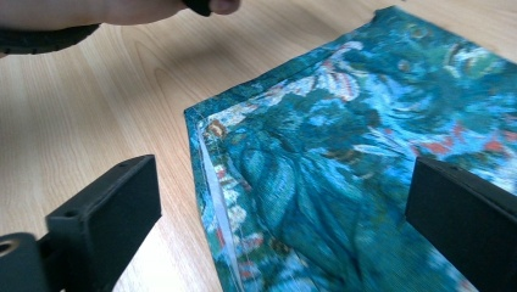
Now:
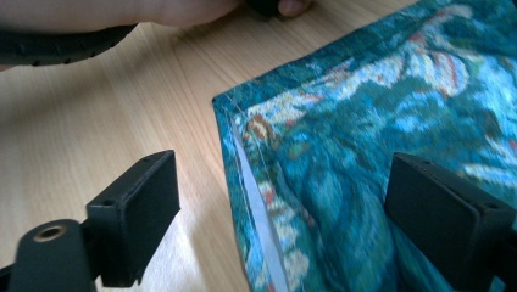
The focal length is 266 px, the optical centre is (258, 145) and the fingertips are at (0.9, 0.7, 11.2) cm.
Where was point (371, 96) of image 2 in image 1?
[292, 103]
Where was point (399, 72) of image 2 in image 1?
[311, 86]
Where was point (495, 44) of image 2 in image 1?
[379, 66]
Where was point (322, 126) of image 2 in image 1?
[256, 123]
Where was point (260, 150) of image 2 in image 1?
[216, 144]
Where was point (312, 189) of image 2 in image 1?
[245, 161]
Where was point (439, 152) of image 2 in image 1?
[338, 138]
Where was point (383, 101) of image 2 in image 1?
[300, 106]
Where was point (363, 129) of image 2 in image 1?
[287, 125]
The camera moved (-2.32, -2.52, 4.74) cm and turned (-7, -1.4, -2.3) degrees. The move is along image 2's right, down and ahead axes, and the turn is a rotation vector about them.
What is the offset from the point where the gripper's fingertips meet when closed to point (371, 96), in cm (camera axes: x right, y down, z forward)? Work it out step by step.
In image 1: (292, 103)
Lens distortion: small
With the camera's turn undone = (292, 103) rotated by (7, 1.4, 2.3) degrees = (302, 70)
Parallax in x = 302 - 371 = -69 px
Pixels from centre = 302 - 258 = 44 px
Depth = (focal length * move right - pixels from centre * move ahead) / parallax = (266 * (-2.32) - 44 * 4.74) / (-69) = (-617.12 - 208.56) / (-69) = -825.68 / (-69) = 12.0 cm
Right of the camera = (x - centre x) * depth / focal length = (371 - 258) * 12.0 / 266 = 5.1 cm
Down from the camera = (y - centre y) * depth / focal length = (96 - 145) * 12.0 / 266 = -2.2 cm
Offset = (right, down, depth) - fingertips = (5.1, -2.2, 12.0) - (0.9, 0.7, 11.2) = (4.2, -2.9, 0.8) cm
Is that point where the fingertips would close? no
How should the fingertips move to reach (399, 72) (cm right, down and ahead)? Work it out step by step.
In image 1: (311, 86)
Lens distortion: small
With the camera's turn undone = (311, 86) rotated by (7, 1.4, 2.3) degrees = (323, 53)
Parallax in x = 323 - 399 = -76 px
Pixels from centre = 323 - 258 = 65 px
Depth = (focal length * move right - pixels from centre * move ahead) / parallax = (266 * (-2.32) - 65 * 4.74) / (-76) = (-617.12 - 308.1) / (-76) = -925.22 / (-76) = 12.2 cm
Right of the camera = (x - centre x) * depth / focal length = (399 - 258) * 12.2 / 266 = 6.5 cm
Down from the camera = (y - centre y) * depth / focal length = (72 - 145) * 12.2 / 266 = -3.3 cm
Offset = (right, down, depth) - fingertips = (6.5, -3.3, 12.2) - (0.9, 0.7, 11.2) = (5.6, -4.0, 1.0) cm
Is that point where the fingertips would close? no
